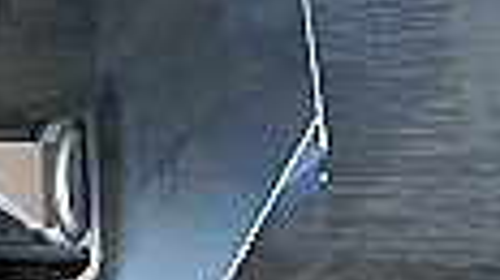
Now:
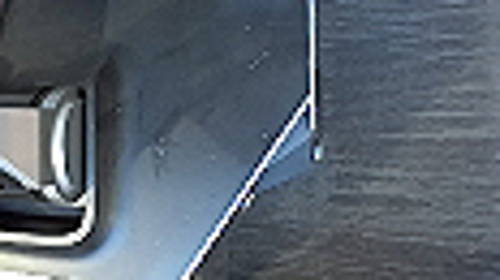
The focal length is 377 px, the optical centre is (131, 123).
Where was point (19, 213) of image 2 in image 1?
[10, 261]
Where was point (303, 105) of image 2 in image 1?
[312, 126]
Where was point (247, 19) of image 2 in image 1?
[246, 42]
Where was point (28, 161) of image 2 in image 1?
[31, 200]
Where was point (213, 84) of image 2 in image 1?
[217, 108]
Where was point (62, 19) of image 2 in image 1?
[51, 50]
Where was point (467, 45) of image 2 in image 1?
[439, 63]
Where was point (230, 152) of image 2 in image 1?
[242, 179]
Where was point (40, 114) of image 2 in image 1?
[43, 147]
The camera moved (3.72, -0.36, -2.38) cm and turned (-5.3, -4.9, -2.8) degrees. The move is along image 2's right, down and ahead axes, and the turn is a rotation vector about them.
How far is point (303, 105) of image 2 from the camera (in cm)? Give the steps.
Match in image 1: (312, 126)
Lens distortion: small
With the camera's turn undone = (312, 126) rotated by (5.3, 4.9, 2.8) degrees = (354, 100)
Parallax in x = 354 − 303 = 51 px
Pixels from centre = 354 − 131 = 223 px
Depth = (focal length × move right − pixels from centre × move ahead) ÷ parallax = (377 × 3.72 − 223 × (-2.38)) ÷ 51 = (1402.44 − (-530.74)) ÷ 51 = 1933.18 ÷ 51 = 37.9 cm
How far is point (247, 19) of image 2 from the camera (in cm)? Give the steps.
Match in image 1: (246, 42)
Lens distortion: small
With the camera's turn undone = (246, 42) rotated by (5.3, 4.9, 2.8) degrees = (291, 8)
Parallax in x = 291 − 247 = 44 px
Pixels from centre = 291 − 131 = 160 px
Depth = (focal length × move right − pixels from centre × move ahead) ÷ parallax = (377 × 3.72 − 160 × (-2.38)) ÷ 44 = (1402.44 − (-380.8)) ÷ 44 = 1783.24 ÷ 44 = 40.5 cm
